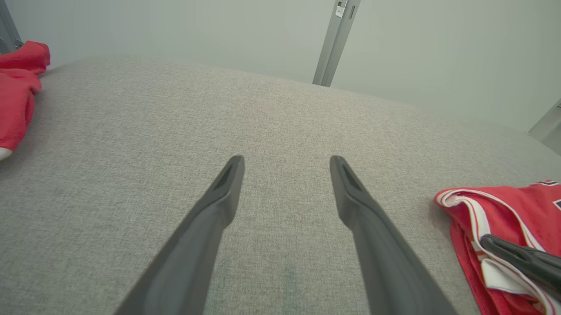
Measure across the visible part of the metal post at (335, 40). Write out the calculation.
True size ≈ 7.3 cm
Edge pixels: (324, 37), (345, 44)
Size in pixels = √((345 − 324)² + (44 − 37)²) = 22 px
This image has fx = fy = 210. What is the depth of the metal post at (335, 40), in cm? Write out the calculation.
Distance from the camera = focal length × true size / size in pixels = 210 × 7.3 / 22 = 69.7 cm
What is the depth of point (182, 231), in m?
0.065
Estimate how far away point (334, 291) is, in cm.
14.9
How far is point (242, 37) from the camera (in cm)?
65.2
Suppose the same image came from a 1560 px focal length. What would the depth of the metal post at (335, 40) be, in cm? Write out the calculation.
Distance from the camera = focal length × true size / size in pixels = 1560 × 7.3 / 22 = 517.6 cm
